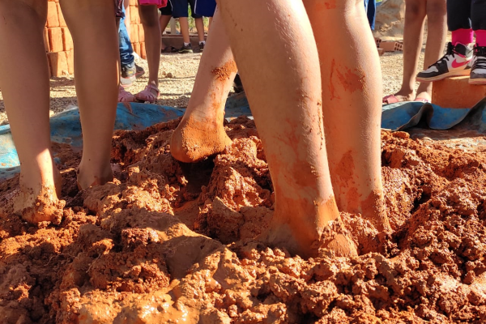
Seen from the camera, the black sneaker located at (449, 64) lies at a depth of 2209 mm.
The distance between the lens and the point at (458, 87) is 2137 mm.
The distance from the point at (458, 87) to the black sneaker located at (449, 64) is 106 mm.
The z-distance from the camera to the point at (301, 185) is 1011 mm.
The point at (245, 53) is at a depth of 1005 mm.
